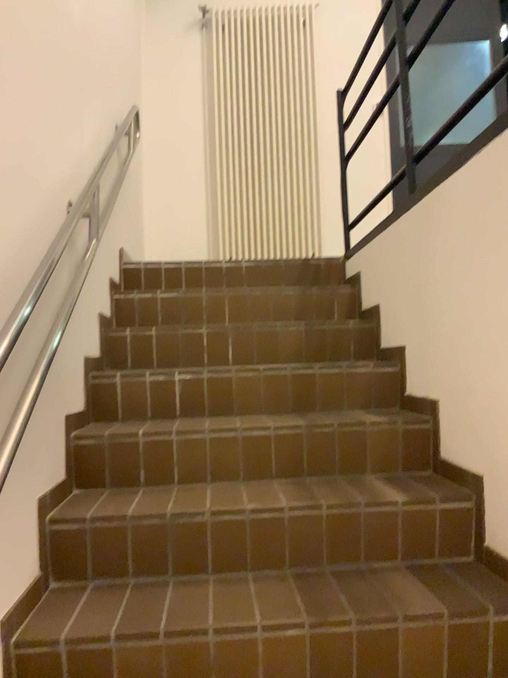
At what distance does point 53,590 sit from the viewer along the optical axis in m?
1.45

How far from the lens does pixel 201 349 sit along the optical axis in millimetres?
2350

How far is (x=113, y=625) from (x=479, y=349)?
114 centimetres

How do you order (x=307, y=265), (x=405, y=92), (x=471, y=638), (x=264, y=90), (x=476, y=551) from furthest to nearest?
(x=264, y=90) > (x=307, y=265) > (x=405, y=92) > (x=476, y=551) > (x=471, y=638)

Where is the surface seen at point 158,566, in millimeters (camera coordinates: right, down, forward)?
(-250, 625, 1502)

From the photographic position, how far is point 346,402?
2.11 metres

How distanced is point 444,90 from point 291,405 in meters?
3.55

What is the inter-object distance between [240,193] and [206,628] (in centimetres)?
335

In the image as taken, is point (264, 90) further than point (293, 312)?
Yes

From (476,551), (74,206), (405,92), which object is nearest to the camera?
(476,551)

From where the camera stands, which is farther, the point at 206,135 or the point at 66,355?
the point at 206,135

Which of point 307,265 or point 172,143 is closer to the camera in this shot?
point 307,265

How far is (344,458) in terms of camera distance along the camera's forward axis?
185 centimetres

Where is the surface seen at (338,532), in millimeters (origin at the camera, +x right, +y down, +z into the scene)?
(234, 546, 1537)

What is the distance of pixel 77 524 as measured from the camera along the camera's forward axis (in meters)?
1.51

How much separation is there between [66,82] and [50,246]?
61cm

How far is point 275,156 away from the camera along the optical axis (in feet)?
13.6

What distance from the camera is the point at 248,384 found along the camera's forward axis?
2.13m

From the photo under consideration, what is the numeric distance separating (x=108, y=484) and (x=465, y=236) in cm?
128

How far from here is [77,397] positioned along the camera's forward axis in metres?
1.91

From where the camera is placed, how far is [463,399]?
5.32 ft

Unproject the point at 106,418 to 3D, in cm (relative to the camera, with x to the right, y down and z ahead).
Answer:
(-54, 32, 206)

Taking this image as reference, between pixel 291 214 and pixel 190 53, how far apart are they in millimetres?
1478
